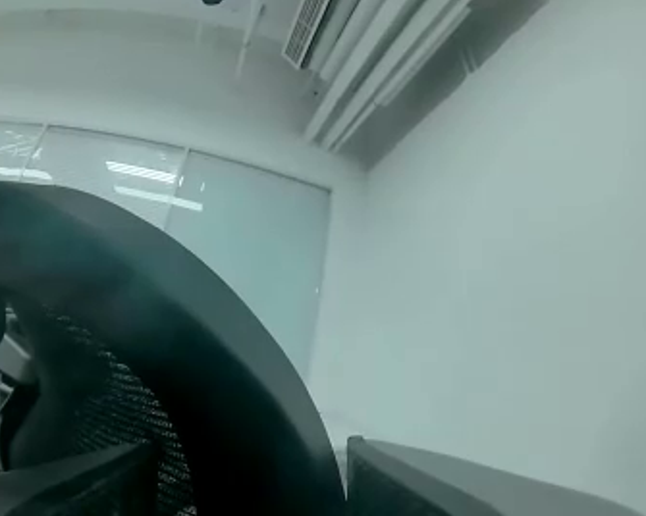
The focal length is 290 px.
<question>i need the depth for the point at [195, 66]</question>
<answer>1.86 m</answer>
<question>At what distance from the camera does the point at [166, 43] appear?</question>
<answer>1.80 m</answer>
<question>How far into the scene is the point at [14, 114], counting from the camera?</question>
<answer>1.25 m</answer>
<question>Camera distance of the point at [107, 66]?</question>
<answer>1.59 m</answer>
